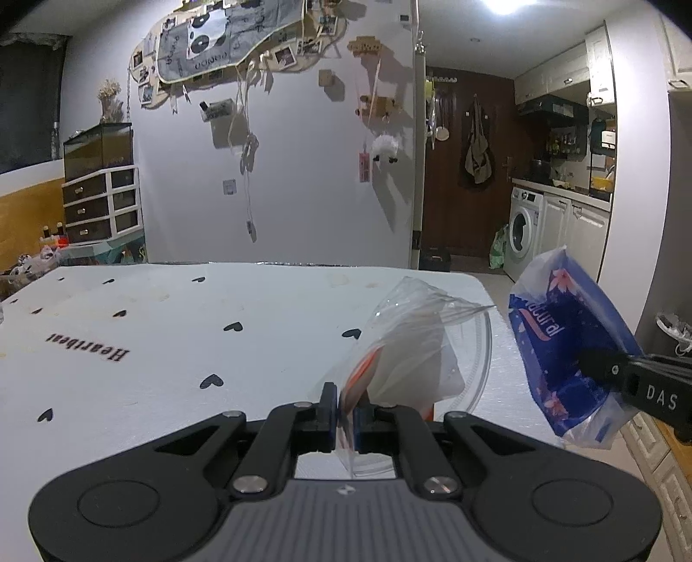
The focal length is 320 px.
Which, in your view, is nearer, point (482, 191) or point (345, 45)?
point (345, 45)

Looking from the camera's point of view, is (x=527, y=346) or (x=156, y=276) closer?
(x=527, y=346)

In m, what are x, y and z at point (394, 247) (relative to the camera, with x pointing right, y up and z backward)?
(0.172, 0.241, -1.118)

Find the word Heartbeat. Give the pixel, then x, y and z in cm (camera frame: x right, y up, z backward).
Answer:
(86, 346), at (-38.3, -4.6, -36.2)

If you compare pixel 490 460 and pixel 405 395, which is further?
pixel 405 395

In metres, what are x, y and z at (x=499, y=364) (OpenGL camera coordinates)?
(0.175, -0.055, -0.336)

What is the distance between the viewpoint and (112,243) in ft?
3.374

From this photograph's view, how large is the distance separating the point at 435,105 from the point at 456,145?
442 mm

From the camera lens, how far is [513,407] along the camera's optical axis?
273mm

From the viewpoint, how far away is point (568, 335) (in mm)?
174

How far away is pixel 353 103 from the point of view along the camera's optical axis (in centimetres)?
90.2

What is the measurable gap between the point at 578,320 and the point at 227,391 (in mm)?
308

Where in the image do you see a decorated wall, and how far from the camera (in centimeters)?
[280, 173], 104.9 centimeters

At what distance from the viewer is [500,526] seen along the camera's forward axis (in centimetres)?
4.4

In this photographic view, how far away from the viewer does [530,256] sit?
7.460ft

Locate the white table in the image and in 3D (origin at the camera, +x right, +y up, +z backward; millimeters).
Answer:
(172,337), at (-233, -30, -391)

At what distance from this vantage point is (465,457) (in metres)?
0.074

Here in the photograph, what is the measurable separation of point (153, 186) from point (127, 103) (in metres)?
0.450

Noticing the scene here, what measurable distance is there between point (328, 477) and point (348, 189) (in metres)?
0.994

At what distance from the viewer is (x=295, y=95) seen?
0.910m
